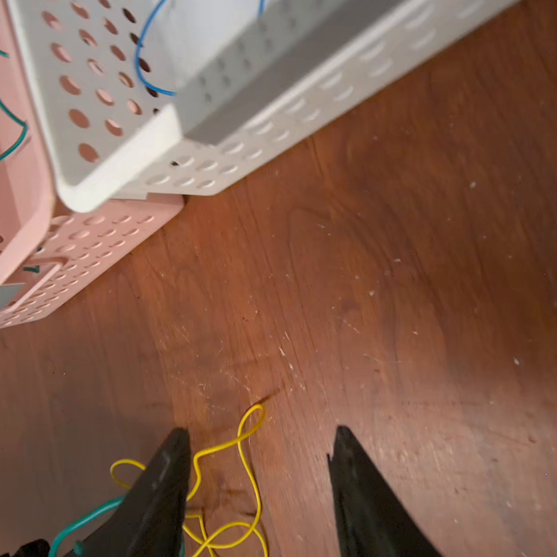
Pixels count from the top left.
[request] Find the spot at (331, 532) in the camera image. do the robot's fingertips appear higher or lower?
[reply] In the camera image, the robot's fingertips appear higher than the spot at (331, 532).
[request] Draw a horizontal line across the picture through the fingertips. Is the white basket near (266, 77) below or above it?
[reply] The white basket near (266, 77) appears above the fingertips in the picture.
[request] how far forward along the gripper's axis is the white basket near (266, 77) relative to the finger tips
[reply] The fingertips would draw even with the white basket near (266, 77) after a forward move of 2.5cm.
